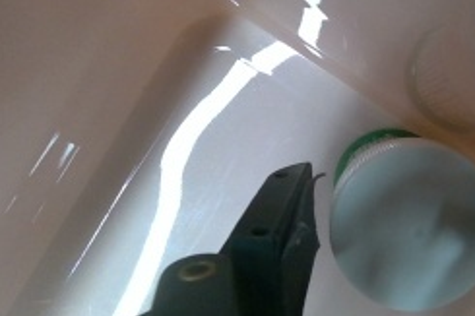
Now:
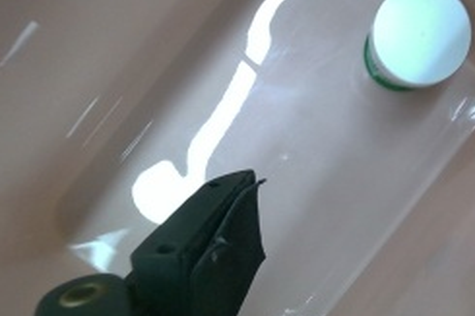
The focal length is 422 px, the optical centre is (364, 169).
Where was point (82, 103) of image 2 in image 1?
out of view
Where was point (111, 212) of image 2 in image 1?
out of view
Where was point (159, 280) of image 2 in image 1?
on the gripper
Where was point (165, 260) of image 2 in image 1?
on the gripper
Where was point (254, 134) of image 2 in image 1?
out of view
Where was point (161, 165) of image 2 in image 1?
out of view
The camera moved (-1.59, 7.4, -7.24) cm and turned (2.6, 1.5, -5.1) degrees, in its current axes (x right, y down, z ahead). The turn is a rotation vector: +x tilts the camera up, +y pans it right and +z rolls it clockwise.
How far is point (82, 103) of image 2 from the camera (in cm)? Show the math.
Match in image 1: out of view, so can't triangulate
Depth ~ 19.7 cm
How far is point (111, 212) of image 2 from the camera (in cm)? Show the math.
Match in image 1: out of view, so can't triangulate
Depth ~ 21.2 cm
